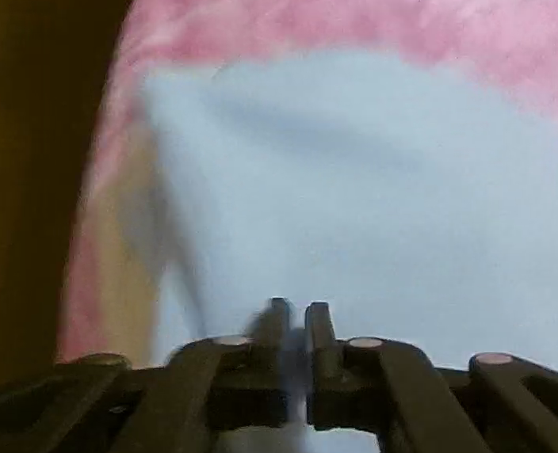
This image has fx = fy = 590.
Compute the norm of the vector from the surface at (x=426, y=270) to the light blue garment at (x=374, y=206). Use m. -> 0.028 meters
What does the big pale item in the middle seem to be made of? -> Soft fabric
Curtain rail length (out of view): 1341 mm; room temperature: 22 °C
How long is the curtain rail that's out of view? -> The curtain rail is 1341 mm long.
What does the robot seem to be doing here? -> It seems to be handling or reaching for a piece of cloth with its gripper.
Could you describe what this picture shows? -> A blurry close-up shows a dark gripper in front of a pale blue cloth, with a mottled pink surface behind it and a dark brown area on the left.
